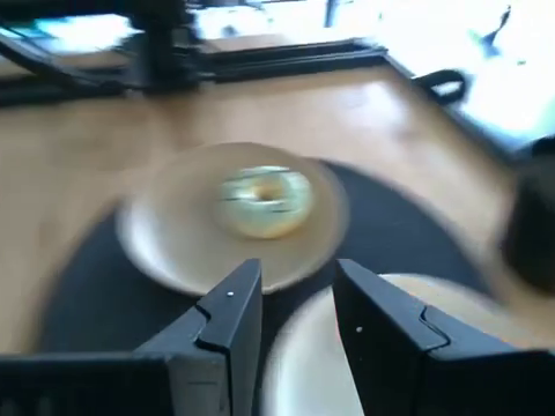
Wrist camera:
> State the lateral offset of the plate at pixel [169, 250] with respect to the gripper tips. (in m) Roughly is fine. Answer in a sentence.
The lateral move that lines the hand up with the plate at pixel [169, 250] is 0.10 meters to the left.
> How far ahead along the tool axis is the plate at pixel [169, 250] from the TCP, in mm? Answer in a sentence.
Measured along the approach axis, the fingertips are short of the plate at pixel [169, 250] by 204 millimeters.
